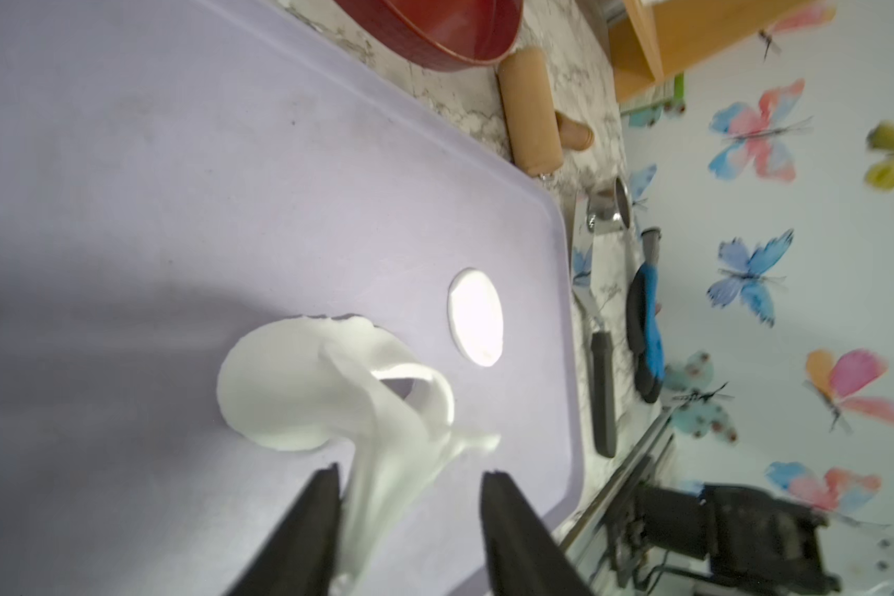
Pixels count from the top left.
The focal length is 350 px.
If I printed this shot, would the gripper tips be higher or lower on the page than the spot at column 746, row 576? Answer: higher
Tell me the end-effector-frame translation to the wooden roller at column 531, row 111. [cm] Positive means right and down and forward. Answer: [10.4, -7.9, 26.9]
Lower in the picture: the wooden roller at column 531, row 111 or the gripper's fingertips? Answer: the gripper's fingertips
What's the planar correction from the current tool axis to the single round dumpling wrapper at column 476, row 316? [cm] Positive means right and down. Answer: [4.7, 3.9]
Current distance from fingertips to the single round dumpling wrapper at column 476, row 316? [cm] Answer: 16.0
